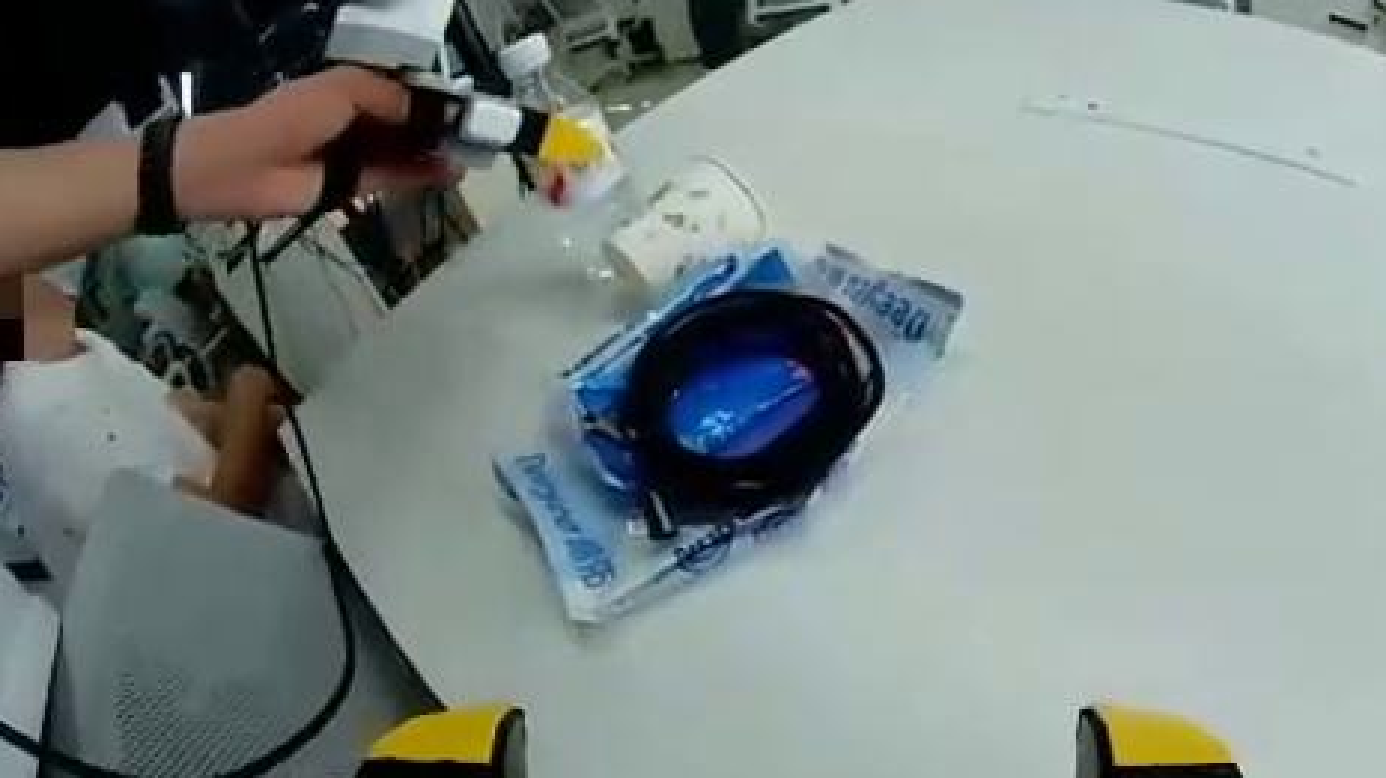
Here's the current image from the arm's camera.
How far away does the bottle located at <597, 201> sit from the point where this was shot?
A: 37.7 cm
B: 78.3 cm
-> A: 37.7 cm
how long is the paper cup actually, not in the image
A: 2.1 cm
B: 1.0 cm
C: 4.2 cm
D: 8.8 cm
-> D: 8.8 cm
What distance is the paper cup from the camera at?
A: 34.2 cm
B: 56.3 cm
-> A: 34.2 cm
